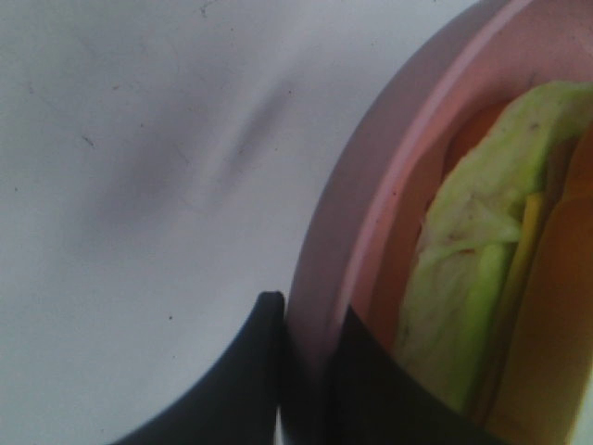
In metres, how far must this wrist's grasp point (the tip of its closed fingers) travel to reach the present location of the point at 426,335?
0.035

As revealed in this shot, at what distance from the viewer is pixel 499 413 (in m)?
0.123

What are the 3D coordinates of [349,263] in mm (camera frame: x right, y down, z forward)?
(10, 11, 84)

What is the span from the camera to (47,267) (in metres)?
0.202

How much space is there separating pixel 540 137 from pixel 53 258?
192 millimetres

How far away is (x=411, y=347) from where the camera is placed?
12.5 cm

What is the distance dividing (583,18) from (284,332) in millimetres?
122

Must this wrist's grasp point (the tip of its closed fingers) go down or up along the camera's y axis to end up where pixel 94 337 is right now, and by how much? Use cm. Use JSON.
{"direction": "down", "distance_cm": 3.1}

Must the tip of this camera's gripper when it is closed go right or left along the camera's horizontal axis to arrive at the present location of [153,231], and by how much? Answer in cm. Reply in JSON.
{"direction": "left", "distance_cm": 7.0}

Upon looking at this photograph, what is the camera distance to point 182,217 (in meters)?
0.235

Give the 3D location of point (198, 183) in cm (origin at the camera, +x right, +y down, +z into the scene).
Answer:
(-5.0, -1.1, 23.7)

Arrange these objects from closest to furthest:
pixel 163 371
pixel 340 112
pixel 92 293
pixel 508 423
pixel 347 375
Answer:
pixel 347 375, pixel 508 423, pixel 92 293, pixel 163 371, pixel 340 112

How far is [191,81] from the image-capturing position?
224 mm

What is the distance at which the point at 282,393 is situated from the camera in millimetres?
96

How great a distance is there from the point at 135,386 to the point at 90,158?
0.385ft

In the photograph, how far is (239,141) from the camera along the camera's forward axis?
0.246 meters

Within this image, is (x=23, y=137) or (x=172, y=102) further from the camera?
(x=172, y=102)

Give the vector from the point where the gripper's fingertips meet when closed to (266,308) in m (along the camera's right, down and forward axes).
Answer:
(-0.007, -0.008, -0.016)

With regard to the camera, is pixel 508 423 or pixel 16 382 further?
pixel 16 382

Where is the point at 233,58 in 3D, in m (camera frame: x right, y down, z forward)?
(-0.031, -0.074, 0.235)

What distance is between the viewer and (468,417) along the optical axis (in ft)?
0.420

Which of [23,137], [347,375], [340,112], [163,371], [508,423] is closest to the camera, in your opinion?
[347,375]

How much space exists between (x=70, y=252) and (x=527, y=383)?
183mm

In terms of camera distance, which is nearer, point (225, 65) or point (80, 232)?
point (80, 232)

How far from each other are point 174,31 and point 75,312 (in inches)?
5.37

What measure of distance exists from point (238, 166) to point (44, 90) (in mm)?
96

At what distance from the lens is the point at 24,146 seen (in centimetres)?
18.9
